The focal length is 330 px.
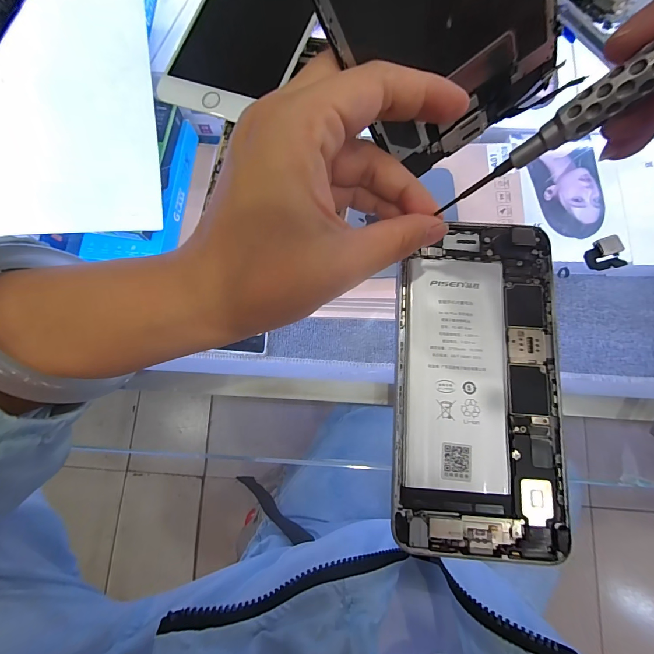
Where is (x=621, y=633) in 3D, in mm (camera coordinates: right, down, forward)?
(774, 807, 878)

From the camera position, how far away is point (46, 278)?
0.407 feet

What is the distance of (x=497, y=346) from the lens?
0.16 meters

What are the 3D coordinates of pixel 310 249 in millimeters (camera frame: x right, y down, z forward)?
(-5, -27, 113)

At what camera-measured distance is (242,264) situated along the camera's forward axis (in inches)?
4.32

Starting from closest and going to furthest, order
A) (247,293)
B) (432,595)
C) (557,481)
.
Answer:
(247,293) → (557,481) → (432,595)

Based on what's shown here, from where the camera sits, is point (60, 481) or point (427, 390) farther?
point (60, 481)

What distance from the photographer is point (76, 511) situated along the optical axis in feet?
3.33

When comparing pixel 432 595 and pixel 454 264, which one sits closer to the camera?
pixel 454 264

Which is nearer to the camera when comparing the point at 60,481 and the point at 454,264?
the point at 454,264

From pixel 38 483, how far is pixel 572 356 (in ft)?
1.76

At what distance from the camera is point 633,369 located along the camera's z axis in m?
0.42

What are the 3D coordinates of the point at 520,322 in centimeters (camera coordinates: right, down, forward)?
(9.6, -0.2, 16.5)

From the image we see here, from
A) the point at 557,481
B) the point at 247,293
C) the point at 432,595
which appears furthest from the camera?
the point at 432,595

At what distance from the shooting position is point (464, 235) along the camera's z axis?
17.7 centimetres

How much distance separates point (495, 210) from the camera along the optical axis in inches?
15.57

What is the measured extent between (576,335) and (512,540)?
1.299 feet

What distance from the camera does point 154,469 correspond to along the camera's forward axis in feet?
3.40

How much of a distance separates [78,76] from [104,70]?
3.6 cm

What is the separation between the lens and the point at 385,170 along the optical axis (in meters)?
0.14

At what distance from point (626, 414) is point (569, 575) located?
1196 mm

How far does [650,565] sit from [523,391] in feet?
3.80

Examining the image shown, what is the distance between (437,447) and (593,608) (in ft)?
4.16
